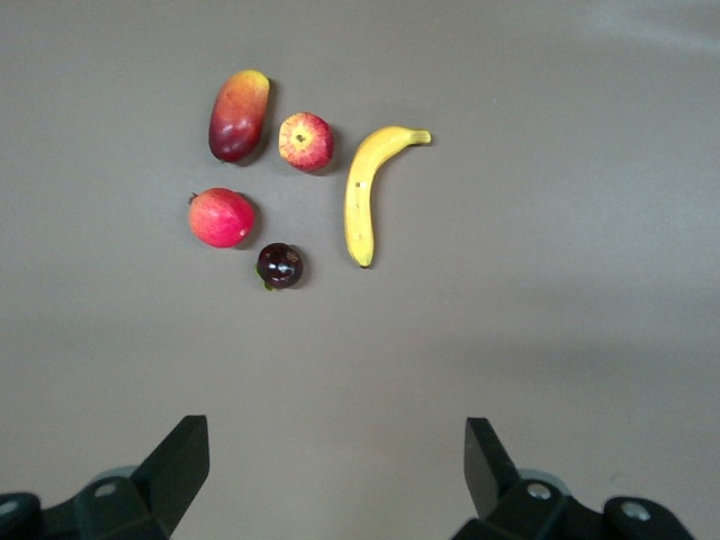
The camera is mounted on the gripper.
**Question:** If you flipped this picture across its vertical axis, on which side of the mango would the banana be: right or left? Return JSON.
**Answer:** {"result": "left"}

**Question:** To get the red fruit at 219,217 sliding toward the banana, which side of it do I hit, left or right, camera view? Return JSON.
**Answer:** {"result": "left"}

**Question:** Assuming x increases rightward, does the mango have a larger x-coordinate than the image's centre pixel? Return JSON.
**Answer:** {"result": "no"}

